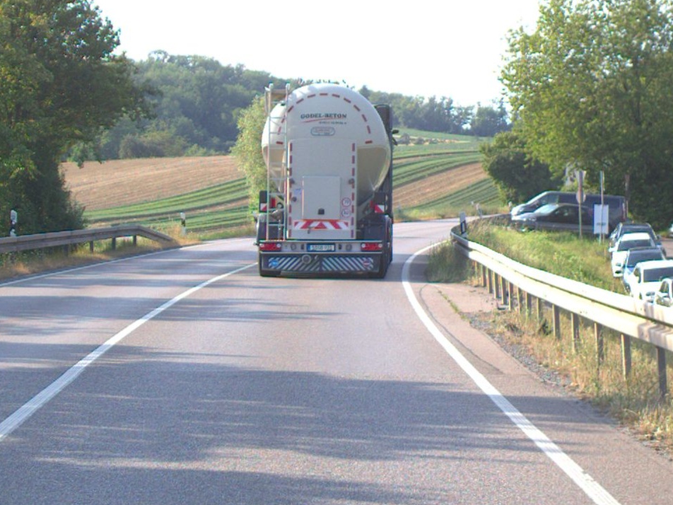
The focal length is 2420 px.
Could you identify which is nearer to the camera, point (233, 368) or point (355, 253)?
point (233, 368)

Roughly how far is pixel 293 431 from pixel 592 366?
6.78 m

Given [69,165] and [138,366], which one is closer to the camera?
[138,366]

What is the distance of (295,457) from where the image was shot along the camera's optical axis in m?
15.4

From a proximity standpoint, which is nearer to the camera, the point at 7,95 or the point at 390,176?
the point at 390,176

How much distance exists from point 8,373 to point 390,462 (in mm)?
7880

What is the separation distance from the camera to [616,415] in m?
18.5

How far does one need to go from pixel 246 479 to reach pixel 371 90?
3295 cm

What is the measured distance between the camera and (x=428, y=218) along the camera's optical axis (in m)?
46.4

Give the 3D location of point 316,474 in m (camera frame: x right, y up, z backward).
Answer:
(-0.12, -1.30, -14.32)

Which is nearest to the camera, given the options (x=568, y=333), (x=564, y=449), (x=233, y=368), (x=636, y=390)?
(x=564, y=449)

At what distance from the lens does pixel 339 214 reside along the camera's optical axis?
4620 cm

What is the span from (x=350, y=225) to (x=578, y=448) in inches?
1179

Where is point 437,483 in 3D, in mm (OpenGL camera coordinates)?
(581, -1317, -13929)

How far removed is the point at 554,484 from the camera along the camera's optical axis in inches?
556

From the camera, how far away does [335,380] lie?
2193cm

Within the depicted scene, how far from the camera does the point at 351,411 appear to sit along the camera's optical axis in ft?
62.4

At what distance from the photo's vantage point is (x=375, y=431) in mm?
17244

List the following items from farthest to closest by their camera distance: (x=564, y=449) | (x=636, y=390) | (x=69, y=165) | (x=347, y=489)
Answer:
1. (x=69, y=165)
2. (x=636, y=390)
3. (x=564, y=449)
4. (x=347, y=489)

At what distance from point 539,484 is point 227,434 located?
11.3 ft

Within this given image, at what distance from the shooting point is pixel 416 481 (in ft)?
46.1

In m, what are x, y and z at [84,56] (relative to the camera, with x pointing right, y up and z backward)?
(-7.14, 5.50, -68.47)

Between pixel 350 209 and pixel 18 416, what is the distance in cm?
2838
